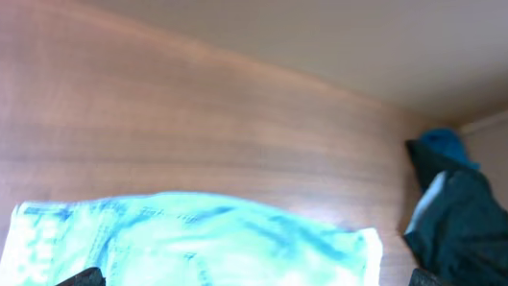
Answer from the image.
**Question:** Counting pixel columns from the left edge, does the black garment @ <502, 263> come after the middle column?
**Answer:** yes

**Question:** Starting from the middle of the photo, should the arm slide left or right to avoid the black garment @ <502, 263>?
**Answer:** left

